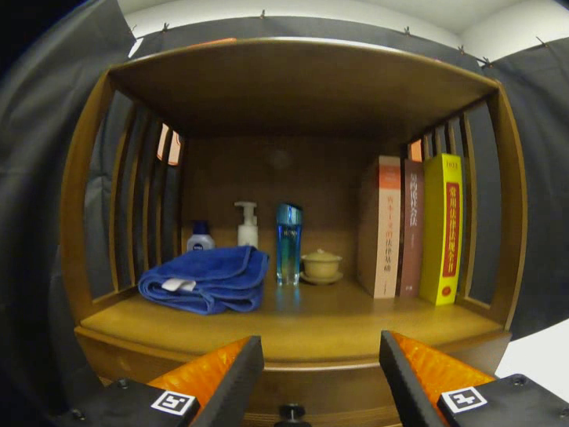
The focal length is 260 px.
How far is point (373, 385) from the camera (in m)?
0.22
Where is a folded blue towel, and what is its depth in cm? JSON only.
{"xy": [206, 279], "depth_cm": 33.5}
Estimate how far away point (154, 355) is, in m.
0.19
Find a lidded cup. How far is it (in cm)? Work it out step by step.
Position in the image: (321, 266)
Edge pixels: (302, 266), (340, 266)
Size in pixels = 340 - 302 = 38 px
Real size ~ 7.8 cm
Distance from the camera = focal length * real size / size in pixels = 260 * 7.8 / 38 = 53.4 cm
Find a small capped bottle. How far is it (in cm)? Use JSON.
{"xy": [200, 237], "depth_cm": 51.2}
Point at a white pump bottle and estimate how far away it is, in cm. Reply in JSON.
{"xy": [247, 224], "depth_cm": 53.3}
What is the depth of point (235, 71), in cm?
26.6
